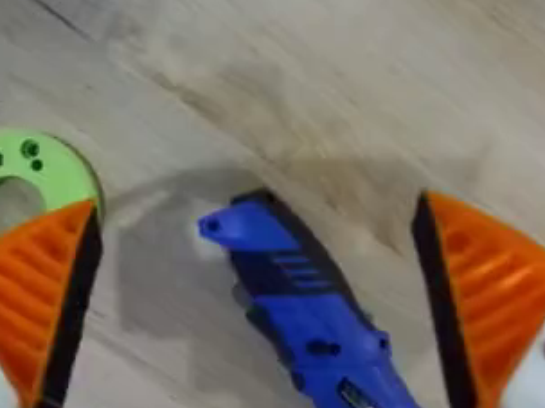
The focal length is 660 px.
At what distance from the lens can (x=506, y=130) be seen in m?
0.40

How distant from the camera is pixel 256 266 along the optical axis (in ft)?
1.13

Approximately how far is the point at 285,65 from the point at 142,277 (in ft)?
0.48

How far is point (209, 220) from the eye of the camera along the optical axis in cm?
34.4

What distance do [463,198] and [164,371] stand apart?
0.655 feet

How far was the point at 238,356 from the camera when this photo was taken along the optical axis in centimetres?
37.7

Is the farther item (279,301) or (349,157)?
(349,157)

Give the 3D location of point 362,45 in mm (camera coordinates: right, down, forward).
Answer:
(52, -92, 382)

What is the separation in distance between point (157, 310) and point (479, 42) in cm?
24.4

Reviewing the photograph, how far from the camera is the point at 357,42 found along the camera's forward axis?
382 mm

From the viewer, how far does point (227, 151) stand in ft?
1.22

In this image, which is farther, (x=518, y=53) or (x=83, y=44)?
(x=518, y=53)

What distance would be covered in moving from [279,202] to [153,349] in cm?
10.9

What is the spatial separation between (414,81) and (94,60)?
0.605ft

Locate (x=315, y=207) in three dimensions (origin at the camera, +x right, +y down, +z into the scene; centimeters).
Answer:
(2.4, 0.2, 38.1)

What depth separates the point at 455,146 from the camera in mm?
392

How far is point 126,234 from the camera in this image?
14.41 inches

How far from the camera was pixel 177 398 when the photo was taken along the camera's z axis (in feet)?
1.22

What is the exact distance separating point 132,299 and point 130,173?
0.232ft

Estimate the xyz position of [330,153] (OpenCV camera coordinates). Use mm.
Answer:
(33, -29, 381)

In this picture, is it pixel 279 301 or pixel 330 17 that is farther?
pixel 330 17
